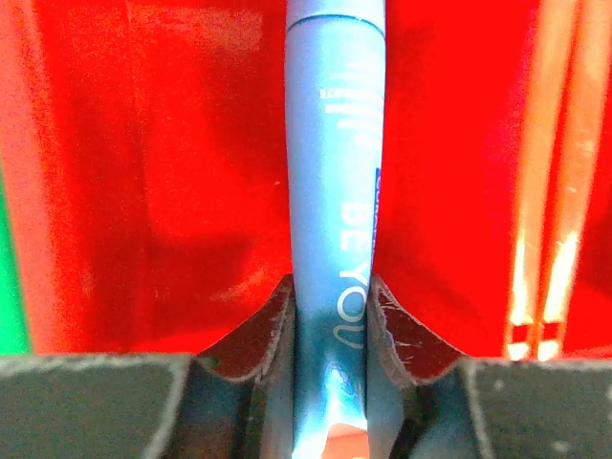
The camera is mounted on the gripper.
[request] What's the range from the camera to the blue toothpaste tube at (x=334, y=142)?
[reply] I'd estimate 0.105 meters.
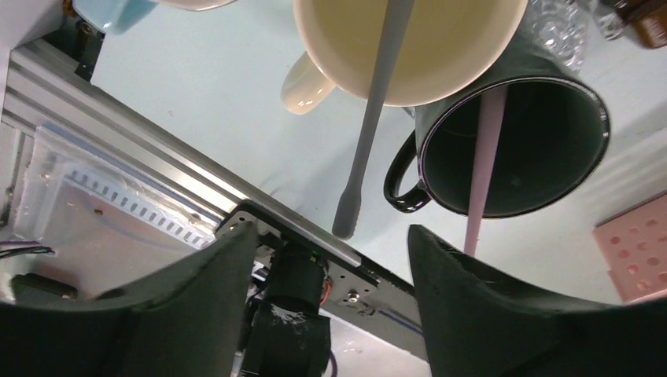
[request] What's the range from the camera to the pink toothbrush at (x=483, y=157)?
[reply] I'd estimate 0.198 meters.
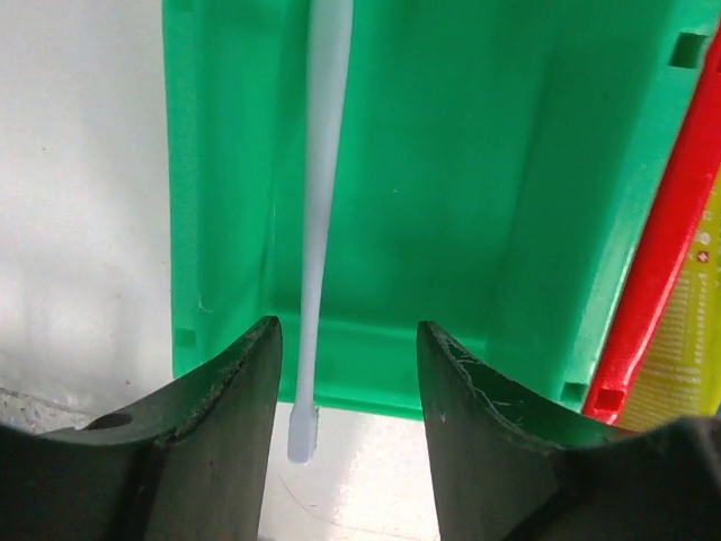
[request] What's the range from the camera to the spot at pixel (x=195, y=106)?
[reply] I'd estimate 0.116 meters.
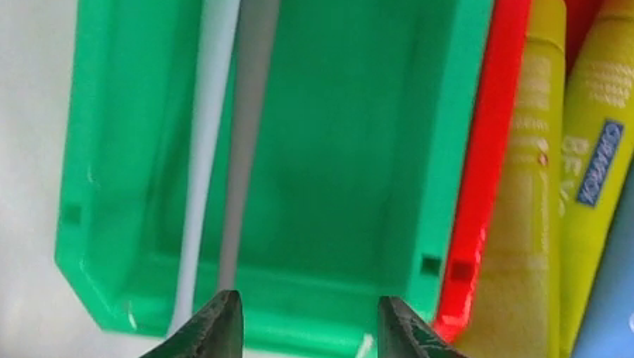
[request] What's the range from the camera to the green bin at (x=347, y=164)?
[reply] I'd estimate 0.262 meters.
